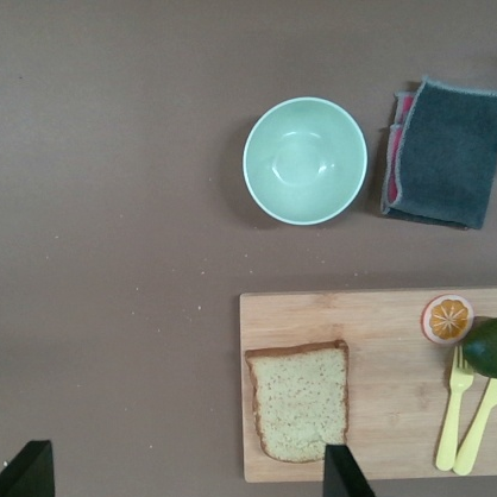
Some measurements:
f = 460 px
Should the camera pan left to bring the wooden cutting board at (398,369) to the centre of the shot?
no
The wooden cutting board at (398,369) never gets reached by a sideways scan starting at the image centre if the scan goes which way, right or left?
left
